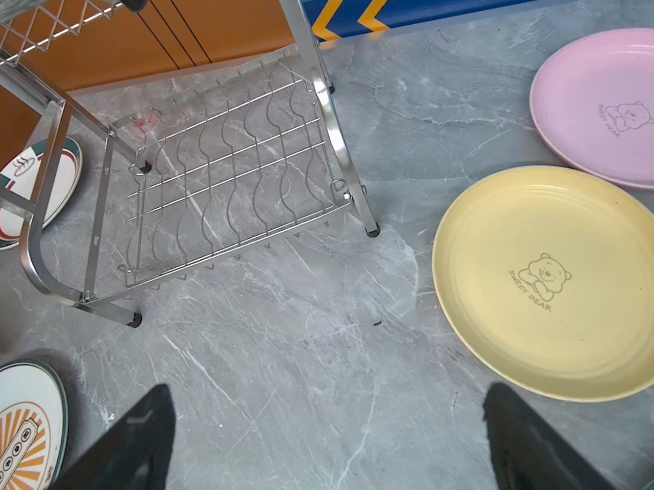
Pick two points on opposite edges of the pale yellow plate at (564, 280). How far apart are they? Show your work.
Physical span ~ 19.1 cm
Edge pixels: (523, 386), (603, 180)
Span in pixels = sqrt((603 - 523)**2 + (386 - 180)**2) = 221 px
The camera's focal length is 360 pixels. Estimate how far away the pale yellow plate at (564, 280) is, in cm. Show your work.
Distance from the camera = focal length * physical span / span in pixels = 360 * 19.1 / 221 = 31.1 cm
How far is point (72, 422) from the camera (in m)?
0.41
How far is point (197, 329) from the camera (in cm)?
41.9
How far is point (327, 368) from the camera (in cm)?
35.9
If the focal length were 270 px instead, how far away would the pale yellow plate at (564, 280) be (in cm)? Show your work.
Distance from the camera = focal length * physical span / span in pixels = 270 * 19.1 / 221 = 23.3 cm
